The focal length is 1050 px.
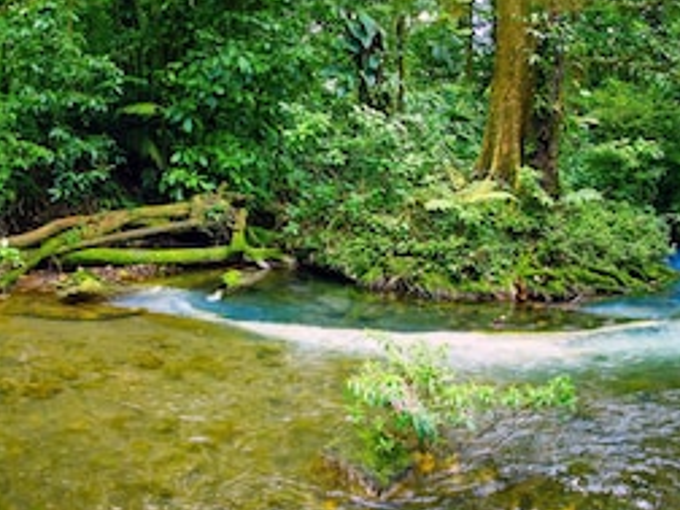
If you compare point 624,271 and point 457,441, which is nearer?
point 457,441

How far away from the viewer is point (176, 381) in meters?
6.54

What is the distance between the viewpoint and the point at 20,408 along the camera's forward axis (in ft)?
19.0

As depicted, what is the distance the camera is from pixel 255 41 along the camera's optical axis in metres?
11.8

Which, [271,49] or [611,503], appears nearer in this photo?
[611,503]

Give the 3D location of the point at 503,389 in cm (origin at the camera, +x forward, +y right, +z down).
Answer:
(653, 102, 84)

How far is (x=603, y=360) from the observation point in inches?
297

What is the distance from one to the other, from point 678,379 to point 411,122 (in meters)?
7.23

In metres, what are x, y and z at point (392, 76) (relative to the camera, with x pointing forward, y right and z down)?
(15.56, 0.79, -2.64)

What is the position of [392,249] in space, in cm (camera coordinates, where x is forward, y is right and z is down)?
(1131, 57, -6)

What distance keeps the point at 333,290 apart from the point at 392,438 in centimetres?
580

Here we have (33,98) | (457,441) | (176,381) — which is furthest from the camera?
(33,98)

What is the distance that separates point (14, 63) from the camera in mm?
11226

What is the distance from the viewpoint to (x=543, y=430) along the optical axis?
5.73 metres

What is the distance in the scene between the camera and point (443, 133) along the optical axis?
15.3 m

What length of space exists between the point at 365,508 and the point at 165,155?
330 inches

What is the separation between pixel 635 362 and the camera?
24.5 feet

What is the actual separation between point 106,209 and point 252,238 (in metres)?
1.68

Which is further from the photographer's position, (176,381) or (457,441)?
(176,381)

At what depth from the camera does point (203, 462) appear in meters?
5.08

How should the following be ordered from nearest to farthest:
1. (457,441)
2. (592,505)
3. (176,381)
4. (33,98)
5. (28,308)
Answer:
(592,505), (457,441), (176,381), (28,308), (33,98)

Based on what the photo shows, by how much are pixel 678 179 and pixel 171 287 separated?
11090 millimetres

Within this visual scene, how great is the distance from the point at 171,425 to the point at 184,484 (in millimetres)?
866
